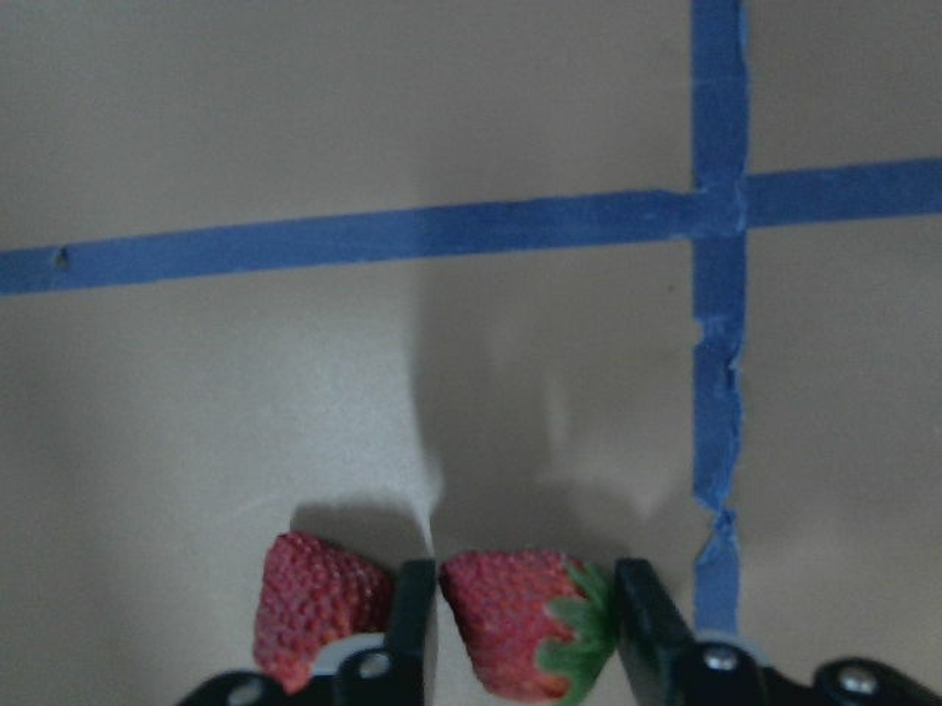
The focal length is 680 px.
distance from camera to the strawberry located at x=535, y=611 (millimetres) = 128
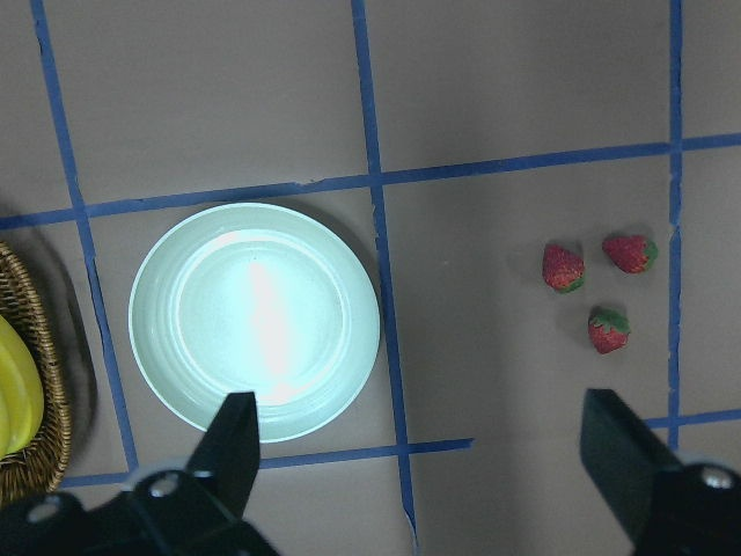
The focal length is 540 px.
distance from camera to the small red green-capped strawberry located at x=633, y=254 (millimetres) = 416
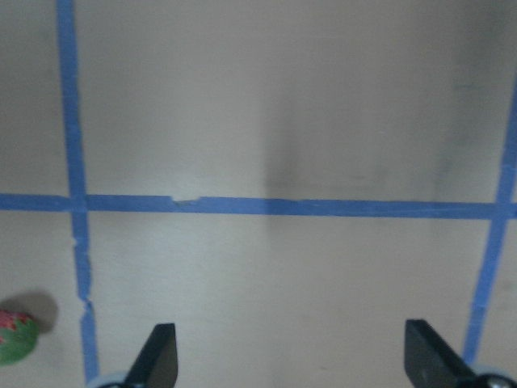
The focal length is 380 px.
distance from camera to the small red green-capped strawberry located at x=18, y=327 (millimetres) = 215
